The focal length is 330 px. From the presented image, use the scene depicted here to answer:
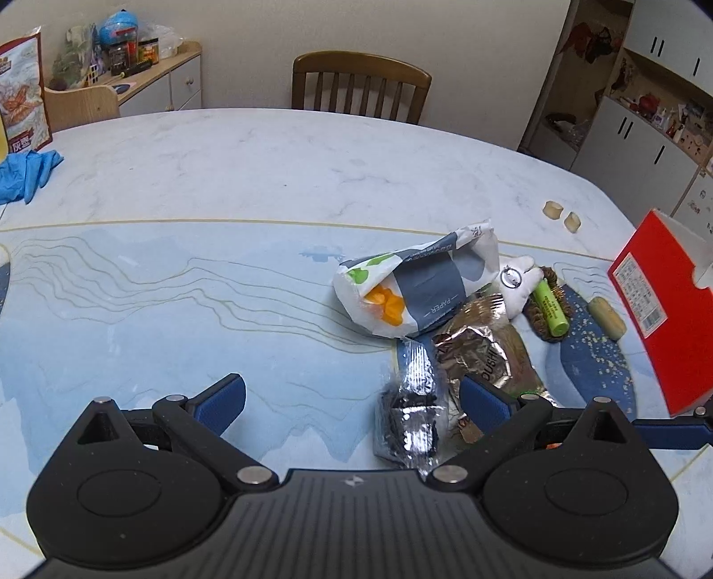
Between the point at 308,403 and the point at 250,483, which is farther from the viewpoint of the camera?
the point at 308,403

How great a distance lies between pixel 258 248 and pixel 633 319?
0.415 meters

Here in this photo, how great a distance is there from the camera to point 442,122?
114.8 centimetres

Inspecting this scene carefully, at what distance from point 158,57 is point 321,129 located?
2.429 feet

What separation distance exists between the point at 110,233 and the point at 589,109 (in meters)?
3.206

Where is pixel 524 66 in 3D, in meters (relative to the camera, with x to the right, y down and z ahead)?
(0.665, -0.904, 0.945)

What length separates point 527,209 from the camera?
1.304 feet

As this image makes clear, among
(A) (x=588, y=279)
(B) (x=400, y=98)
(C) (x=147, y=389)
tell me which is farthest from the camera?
(B) (x=400, y=98)

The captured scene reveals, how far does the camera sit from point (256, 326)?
21.9cm

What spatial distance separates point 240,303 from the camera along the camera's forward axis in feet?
0.749

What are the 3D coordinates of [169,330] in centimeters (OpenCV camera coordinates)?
(-12.6, 2.3, 20.3)

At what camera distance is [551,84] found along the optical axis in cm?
216.4

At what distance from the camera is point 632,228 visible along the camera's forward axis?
0.476 m

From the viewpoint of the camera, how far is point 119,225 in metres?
0.260

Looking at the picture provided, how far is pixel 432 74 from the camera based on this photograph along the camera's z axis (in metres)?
0.992

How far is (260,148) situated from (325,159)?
8.5 cm

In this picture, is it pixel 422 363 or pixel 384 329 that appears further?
pixel 384 329

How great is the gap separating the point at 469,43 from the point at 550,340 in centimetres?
117.1

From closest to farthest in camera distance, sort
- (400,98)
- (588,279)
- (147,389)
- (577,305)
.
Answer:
(147,389) < (577,305) < (588,279) < (400,98)

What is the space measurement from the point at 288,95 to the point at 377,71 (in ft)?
1.073

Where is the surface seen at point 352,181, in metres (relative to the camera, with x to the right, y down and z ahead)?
(-0.002, -0.130, 0.357)

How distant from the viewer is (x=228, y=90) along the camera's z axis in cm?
95.4
